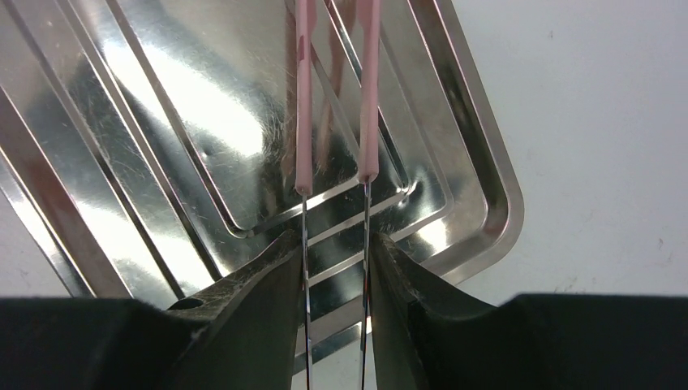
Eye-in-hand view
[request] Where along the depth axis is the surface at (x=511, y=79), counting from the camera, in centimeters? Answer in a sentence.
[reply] The z-distance from the camera to the surface at (x=511, y=79) is 22.9 cm.
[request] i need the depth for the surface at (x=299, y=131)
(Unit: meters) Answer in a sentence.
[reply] The camera sees the surface at (x=299, y=131) at a depth of 0.139 m.
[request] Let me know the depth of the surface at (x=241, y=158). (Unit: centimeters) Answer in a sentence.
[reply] From the viewpoint of this photo, the surface at (x=241, y=158) is 20.1 cm away.
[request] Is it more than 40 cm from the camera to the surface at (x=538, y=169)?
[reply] no
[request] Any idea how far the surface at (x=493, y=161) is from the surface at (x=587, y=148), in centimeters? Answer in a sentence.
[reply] The straight-line distance between the surface at (x=493, y=161) and the surface at (x=587, y=148) is 8.2 cm.
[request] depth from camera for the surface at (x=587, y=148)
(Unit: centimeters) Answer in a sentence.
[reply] Along the camera's viewing axis, the surface at (x=587, y=148) is 24.6 cm out.
